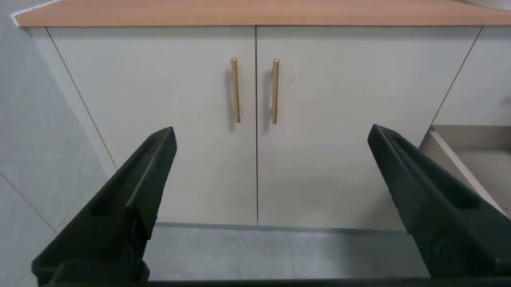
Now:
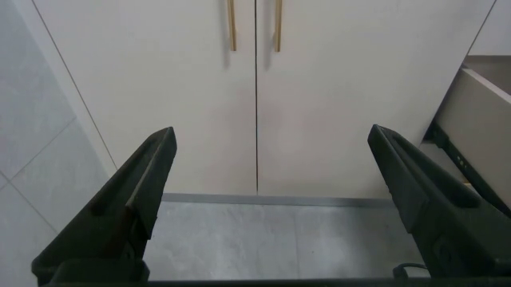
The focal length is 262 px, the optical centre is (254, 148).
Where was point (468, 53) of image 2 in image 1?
[433, 123]
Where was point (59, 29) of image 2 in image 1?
[92, 103]
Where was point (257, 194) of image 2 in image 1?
[257, 223]
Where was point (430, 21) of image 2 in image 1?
[400, 100]
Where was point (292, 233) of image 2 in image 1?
[289, 258]
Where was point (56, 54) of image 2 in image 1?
[88, 120]
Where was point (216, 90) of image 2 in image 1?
[223, 147]
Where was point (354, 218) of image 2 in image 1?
[344, 244]
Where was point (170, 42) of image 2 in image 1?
[184, 113]
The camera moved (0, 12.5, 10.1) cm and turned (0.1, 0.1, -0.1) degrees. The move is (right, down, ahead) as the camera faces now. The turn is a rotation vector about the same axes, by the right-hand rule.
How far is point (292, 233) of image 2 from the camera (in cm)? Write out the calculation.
Match in image 1: (289, 258)
Lens distortion: small
With the camera's turn undone = (289, 258) rotated by (-0.1, -0.1, 0.1) degrees = (288, 259)
Parallax in y = 259 - 233 = 26 px
Pixels from centre = 259 - 148 = 111 px
Depth = (focal length · move down - pixels from centre · move ahead) / parallax = (262 · 12.5 - 111 · 10.1) / 26 = (3275 - 1121.1) / 26 = 2153.9 / 26 = 82.8 cm
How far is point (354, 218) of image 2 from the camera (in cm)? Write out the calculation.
Match in image 1: (344, 244)
Lens distortion: small
With the camera's turn undone = (344, 244) rotated by (-0.1, -0.1, 0.1) degrees = (343, 245)
Parallax in y = 245 - 218 = 27 px
Pixels from centre = 245 - 148 = 97 px
Depth = (focal length · move down - pixels from centre · move ahead) / parallax = (262 · 12.5 - 97 · 10.1) / 27 = (3275 - 979.7) / 27 = 2295.3 / 27 = 85.0 cm
